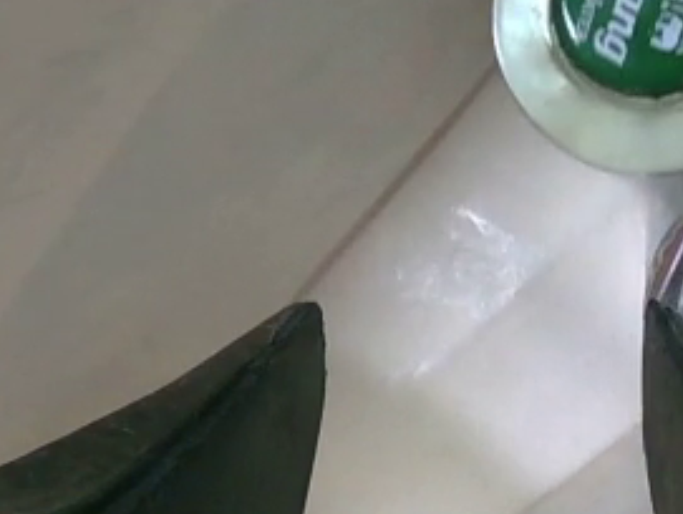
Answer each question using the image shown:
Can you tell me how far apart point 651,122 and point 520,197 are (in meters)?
0.138

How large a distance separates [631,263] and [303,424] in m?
0.185

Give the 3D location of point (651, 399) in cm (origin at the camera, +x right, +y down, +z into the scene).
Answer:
(4.1, 1.9, 12.8)

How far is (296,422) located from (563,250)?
0.187 meters

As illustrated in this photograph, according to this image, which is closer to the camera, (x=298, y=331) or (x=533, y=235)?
(x=298, y=331)

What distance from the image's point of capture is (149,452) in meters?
0.094

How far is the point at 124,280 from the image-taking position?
21.1cm

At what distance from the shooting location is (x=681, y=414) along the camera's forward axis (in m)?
0.102

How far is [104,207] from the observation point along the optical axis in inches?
6.99

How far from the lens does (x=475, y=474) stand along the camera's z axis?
327 mm

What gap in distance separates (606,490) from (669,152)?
148mm

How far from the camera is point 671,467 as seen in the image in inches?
4.38

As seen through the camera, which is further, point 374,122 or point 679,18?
point 374,122

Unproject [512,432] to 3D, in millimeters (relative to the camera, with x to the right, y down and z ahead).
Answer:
(56, 57, 320)

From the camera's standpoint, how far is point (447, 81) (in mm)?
264

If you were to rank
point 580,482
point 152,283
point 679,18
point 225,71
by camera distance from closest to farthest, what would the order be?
point 679,18 < point 225,71 < point 152,283 < point 580,482

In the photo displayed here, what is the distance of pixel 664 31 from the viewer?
0.417 feet

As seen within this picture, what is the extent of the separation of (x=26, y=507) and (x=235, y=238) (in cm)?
16.5

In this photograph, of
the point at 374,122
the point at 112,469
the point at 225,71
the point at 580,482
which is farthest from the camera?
the point at 580,482

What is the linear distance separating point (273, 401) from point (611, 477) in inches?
7.80

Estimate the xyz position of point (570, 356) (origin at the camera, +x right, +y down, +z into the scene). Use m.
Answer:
(0.073, 0.032, 0.310)

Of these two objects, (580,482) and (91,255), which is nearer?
(91,255)

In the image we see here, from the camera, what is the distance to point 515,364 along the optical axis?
0.316m
